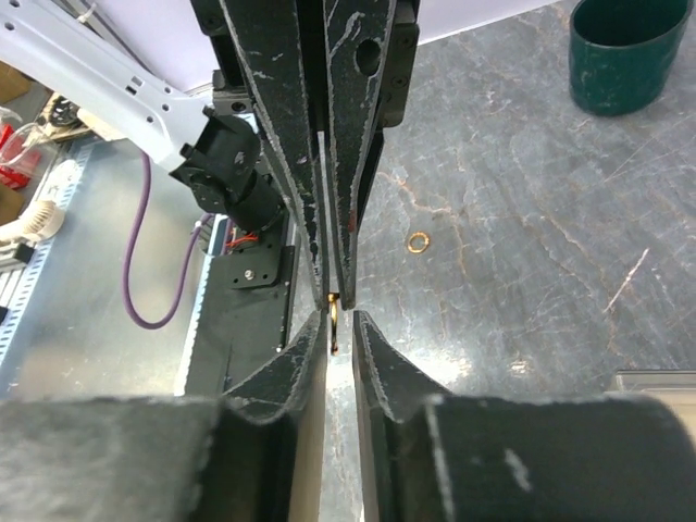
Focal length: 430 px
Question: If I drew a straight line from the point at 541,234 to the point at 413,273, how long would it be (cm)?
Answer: 12.3 cm

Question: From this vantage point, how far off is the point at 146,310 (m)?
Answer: 0.547 m

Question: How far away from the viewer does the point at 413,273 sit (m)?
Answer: 0.423 m

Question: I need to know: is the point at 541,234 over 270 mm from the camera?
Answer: yes

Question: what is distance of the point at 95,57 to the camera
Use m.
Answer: 0.345 m

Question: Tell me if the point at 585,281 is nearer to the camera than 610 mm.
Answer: yes

